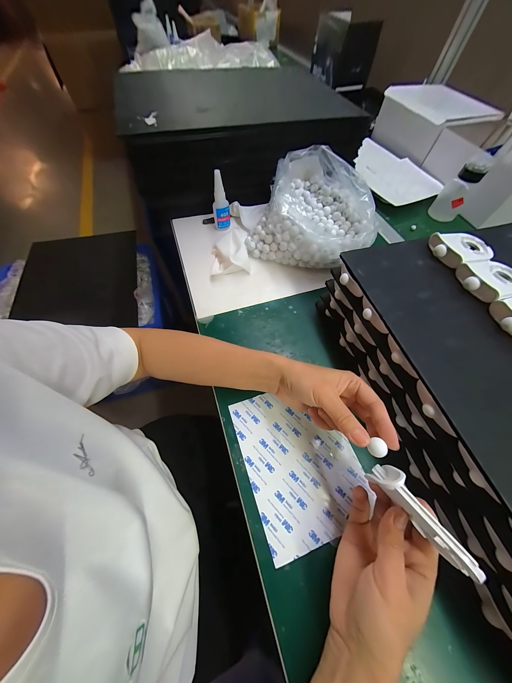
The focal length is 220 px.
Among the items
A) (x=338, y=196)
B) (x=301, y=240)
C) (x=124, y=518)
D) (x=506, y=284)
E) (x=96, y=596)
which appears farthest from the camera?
(x=338, y=196)

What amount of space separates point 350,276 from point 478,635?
1.278 feet

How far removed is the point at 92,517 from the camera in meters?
0.195

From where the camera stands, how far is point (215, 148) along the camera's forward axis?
41.7cm

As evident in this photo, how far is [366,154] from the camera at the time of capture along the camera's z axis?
2.025 feet

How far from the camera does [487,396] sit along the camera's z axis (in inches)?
8.31

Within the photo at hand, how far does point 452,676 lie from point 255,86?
3.674 feet

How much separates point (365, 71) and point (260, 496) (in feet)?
5.018

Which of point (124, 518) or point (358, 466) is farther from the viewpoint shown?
point (358, 466)

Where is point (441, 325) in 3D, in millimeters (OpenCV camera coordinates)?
(211, -18, 248)

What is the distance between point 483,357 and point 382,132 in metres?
0.978

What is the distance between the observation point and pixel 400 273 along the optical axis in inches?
11.36

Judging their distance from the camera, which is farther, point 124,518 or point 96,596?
point 124,518

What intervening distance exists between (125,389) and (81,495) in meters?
0.811

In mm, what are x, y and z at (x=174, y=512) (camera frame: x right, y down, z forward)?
(-112, 235, 300)

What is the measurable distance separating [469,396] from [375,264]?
0.183 meters

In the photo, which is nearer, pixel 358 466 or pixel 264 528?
pixel 264 528

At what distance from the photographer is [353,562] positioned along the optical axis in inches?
8.11

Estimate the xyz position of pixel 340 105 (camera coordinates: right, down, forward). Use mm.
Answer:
(269, -750, 694)

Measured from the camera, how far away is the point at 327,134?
18.24 inches

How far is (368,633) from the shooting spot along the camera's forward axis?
16.4 cm

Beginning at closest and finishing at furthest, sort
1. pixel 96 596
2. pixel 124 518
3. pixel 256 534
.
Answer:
pixel 96 596 → pixel 124 518 → pixel 256 534

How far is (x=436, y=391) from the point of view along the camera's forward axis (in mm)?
211
